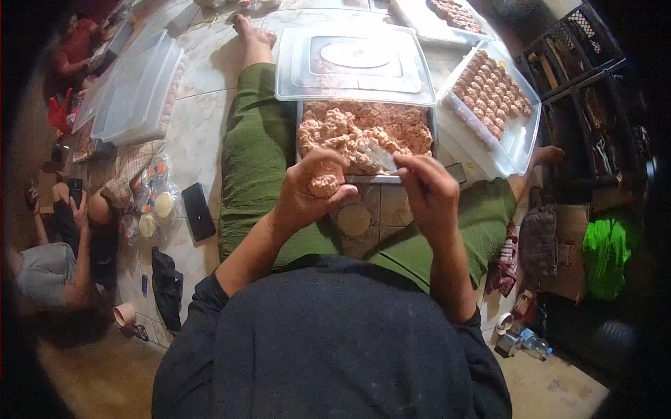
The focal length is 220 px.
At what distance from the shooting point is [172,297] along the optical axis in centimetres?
48.8

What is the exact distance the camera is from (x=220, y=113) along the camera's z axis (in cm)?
52.3

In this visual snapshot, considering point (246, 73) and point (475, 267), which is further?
point (246, 73)

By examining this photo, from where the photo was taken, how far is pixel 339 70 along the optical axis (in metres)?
0.397

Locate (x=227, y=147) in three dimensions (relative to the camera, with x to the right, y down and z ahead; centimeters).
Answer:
(-21.7, -13.2, 39.6)

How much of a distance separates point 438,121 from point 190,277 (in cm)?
83.2

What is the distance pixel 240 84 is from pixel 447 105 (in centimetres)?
51.6

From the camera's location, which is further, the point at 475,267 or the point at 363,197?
the point at 363,197

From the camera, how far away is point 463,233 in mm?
418

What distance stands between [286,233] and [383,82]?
377 mm

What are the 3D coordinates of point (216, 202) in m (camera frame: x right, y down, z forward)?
(-0.312, -0.025, 0.524)

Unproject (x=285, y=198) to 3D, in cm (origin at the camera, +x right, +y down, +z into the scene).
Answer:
(-5.6, -1.5, 25.8)

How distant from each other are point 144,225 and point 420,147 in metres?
0.792

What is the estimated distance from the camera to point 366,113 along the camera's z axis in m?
0.408

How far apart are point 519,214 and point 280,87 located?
0.830 m

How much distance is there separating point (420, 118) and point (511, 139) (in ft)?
1.008

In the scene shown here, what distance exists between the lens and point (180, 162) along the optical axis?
516 millimetres

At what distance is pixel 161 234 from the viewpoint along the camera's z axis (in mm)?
509

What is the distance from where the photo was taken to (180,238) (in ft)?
1.715

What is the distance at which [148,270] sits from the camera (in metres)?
0.500
